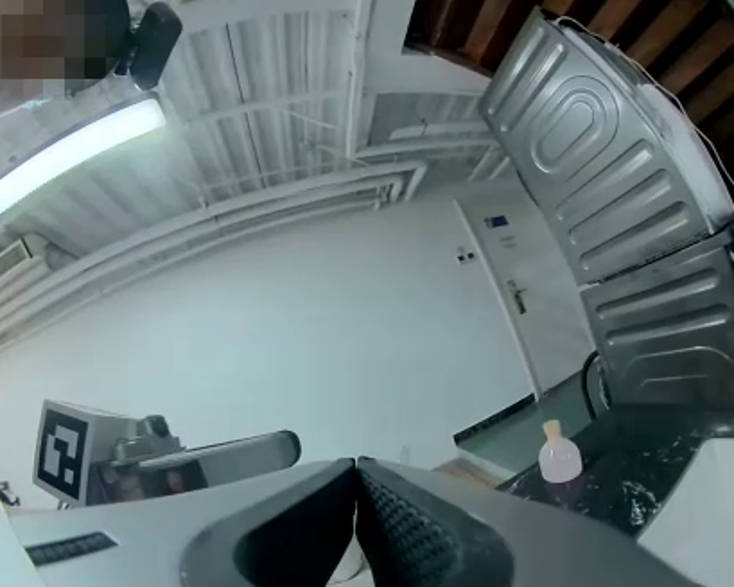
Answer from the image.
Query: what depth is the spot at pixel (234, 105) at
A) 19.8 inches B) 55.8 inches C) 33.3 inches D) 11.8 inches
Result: B
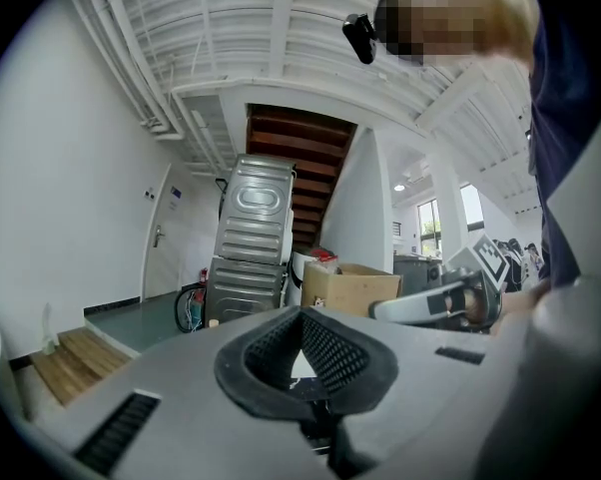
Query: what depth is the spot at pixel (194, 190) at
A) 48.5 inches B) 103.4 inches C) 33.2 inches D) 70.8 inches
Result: B
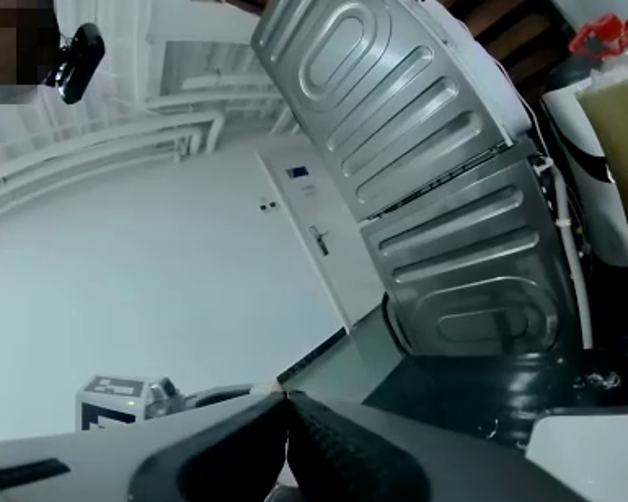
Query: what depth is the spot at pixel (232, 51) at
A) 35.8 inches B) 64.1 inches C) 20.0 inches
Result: B
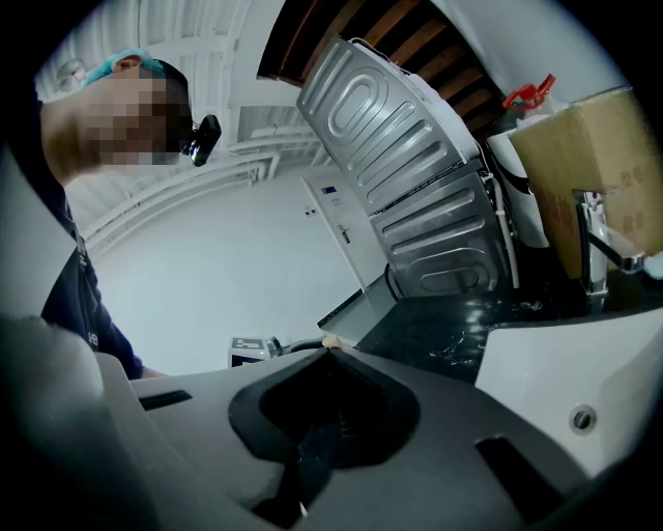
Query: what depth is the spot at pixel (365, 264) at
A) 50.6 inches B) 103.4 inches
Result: B
